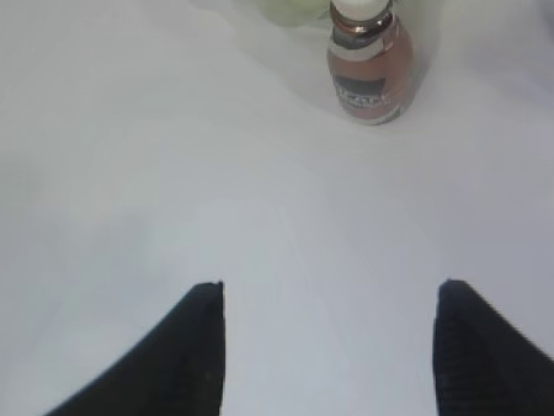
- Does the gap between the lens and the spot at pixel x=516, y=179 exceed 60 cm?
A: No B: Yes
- A: No
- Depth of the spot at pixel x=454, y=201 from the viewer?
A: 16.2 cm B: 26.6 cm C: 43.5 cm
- C: 43.5 cm
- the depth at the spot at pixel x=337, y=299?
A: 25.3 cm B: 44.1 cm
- B: 44.1 cm
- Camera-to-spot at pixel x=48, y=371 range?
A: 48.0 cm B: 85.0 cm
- A: 48.0 cm
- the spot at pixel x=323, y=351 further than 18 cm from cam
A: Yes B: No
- A: Yes
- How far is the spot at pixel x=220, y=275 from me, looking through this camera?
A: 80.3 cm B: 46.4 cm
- B: 46.4 cm
